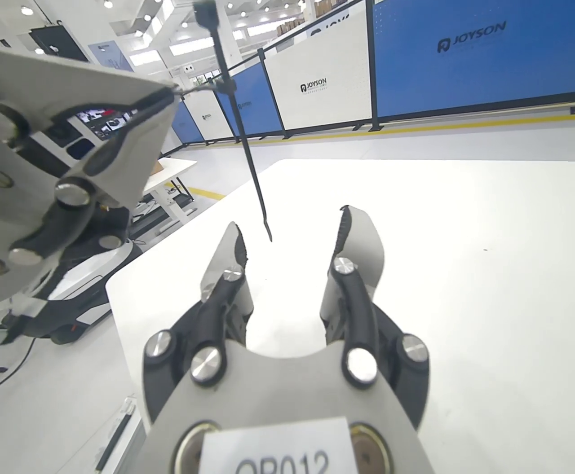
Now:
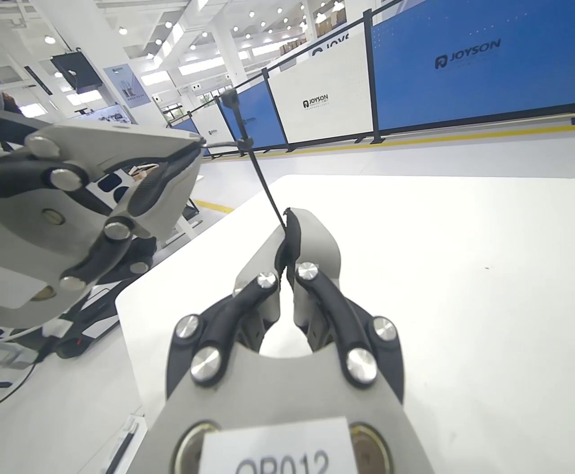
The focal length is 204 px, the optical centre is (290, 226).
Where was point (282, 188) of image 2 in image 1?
[278, 173]
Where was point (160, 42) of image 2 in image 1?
[149, 18]
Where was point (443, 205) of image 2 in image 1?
[442, 189]
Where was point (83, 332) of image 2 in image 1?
[78, 318]
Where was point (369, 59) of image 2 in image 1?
[370, 40]
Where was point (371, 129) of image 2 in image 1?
[369, 116]
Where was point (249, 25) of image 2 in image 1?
[244, 2]
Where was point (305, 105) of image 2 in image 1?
[303, 89]
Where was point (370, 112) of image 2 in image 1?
[369, 99]
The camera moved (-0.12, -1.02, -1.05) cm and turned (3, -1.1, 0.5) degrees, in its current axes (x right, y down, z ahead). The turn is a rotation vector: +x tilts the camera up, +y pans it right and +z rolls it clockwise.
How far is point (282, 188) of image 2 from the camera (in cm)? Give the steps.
Match in image 1: (278, 173)
Lens distortion: small
With the camera's turn undone = (278, 173) rotated by (-3, 1.1, -0.5) degrees = (282, 184)
Disparity in y = 184 − 188 = -4 px, too small to triangulate
Estimated depth ≈ 61.7 cm
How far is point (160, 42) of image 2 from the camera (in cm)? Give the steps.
Match in image 1: (149, 18)
Lens distortion: small
With the camera's turn undone = (149, 18) rotated by (-3, 1.1, -0.5) degrees = (160, 42)
Disparity in x = 160 − 160 = 0 px, too small to triangulate
Estimated depth ≈ 475.6 cm
